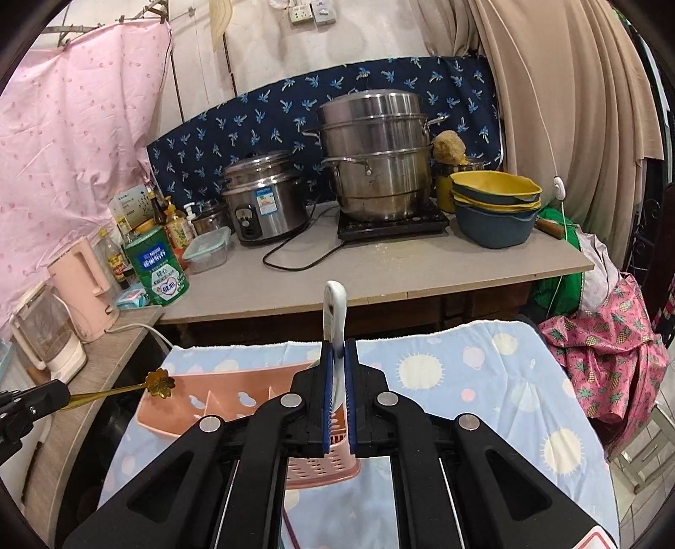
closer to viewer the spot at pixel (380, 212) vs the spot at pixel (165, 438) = spot at pixel (165, 438)
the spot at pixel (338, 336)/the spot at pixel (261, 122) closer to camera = spot at pixel (338, 336)
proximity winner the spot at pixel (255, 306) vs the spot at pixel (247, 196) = spot at pixel (255, 306)
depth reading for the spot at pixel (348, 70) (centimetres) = 68.7
